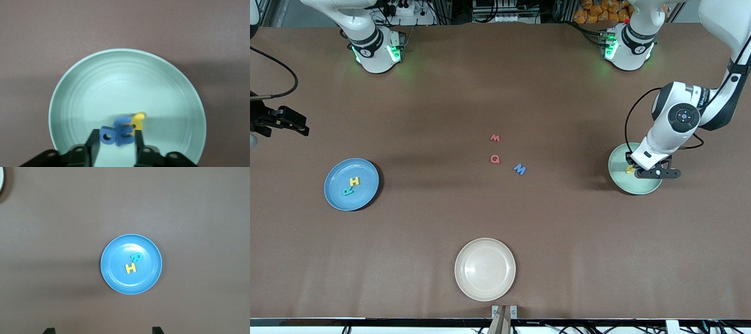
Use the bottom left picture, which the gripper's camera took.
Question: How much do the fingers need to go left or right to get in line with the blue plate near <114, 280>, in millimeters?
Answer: 14 mm to the right

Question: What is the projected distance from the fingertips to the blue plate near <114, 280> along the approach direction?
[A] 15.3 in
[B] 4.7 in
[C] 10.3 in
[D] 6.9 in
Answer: A

